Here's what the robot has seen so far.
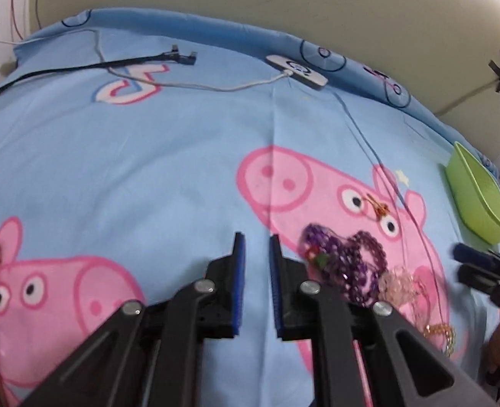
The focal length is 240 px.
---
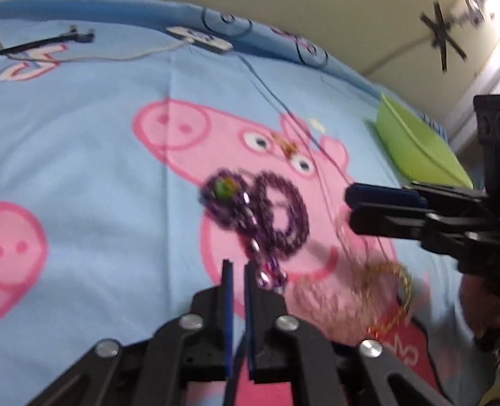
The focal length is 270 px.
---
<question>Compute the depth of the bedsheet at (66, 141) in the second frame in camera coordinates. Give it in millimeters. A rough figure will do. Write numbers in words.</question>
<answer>one hundred forty-six millimetres</answer>
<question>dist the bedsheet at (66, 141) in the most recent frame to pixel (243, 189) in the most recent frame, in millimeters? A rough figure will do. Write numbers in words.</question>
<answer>one hundred twenty-six millimetres</answer>
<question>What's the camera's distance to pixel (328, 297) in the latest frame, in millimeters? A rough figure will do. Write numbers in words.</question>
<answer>one hundred fifty-eight millimetres</answer>
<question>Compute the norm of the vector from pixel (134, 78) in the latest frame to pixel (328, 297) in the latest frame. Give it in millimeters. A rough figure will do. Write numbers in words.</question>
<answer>two hundred forty-six millimetres</answer>
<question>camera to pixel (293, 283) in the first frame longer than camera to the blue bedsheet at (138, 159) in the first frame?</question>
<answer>no</answer>
